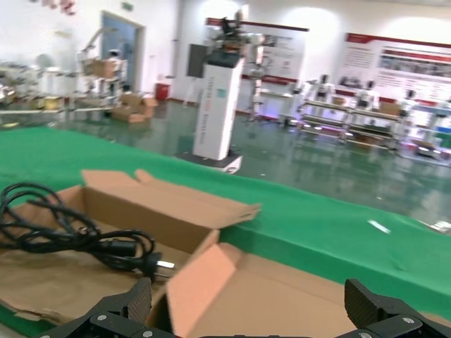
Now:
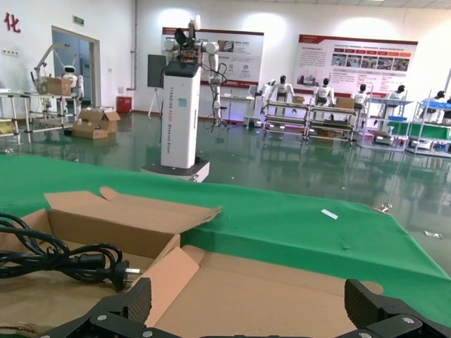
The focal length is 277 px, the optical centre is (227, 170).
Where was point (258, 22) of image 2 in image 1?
[305, 17]
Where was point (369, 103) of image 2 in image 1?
[416, 111]
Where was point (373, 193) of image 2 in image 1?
[409, 207]
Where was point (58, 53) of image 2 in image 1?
[106, 36]
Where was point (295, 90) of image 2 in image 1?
[336, 91]
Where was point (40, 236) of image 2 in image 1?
[73, 214]
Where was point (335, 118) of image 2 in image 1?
[377, 124]
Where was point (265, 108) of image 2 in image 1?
[302, 106]
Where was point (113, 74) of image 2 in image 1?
[154, 61]
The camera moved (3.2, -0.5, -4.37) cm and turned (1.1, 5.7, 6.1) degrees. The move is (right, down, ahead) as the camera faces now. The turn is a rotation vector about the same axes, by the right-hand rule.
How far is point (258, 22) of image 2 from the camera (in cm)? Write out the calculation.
In image 1: (305, 17)
Lens distortion: small
Corrected for the turn = (305, 17) rotated by (-1.1, -5.7, -6.1) degrees = (260, 21)
Parallax in x = 260 - 258 = 2 px, too small to triangulate
Depth ≈ 614.0 cm
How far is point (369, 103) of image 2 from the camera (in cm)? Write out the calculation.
In image 1: (416, 111)
Lens distortion: small
Corrected for the turn = (416, 111) rotated by (-1.1, -5.7, -6.1) degrees = (371, 103)
Parallax in x = 371 - 369 = 2 px, too small to triangulate
Depth ≈ 586.2 cm
